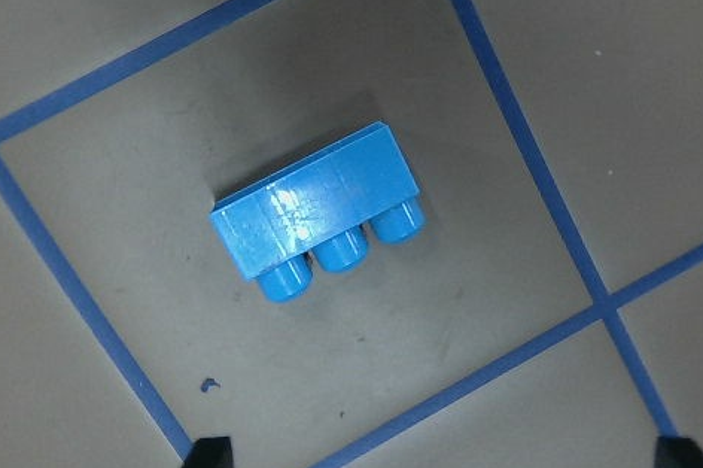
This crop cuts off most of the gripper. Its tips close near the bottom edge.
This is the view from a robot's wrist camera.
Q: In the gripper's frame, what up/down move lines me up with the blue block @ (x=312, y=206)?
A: Go 3.7 cm up.
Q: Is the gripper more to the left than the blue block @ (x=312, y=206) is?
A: No
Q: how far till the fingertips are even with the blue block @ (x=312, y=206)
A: Close to 17.0 cm.
